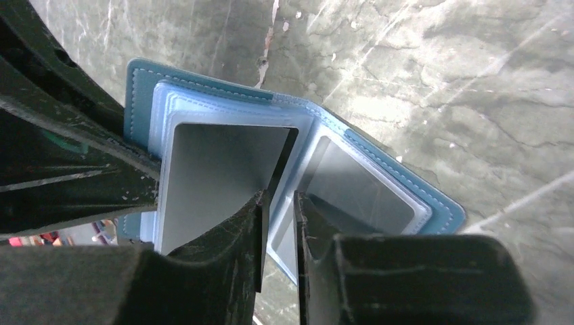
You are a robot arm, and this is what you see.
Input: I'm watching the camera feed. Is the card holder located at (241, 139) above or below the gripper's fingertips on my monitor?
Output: above
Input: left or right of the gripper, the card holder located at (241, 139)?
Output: left
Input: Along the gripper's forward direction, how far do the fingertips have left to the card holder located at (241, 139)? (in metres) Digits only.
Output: 0.007
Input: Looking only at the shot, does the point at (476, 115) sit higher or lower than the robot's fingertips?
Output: higher
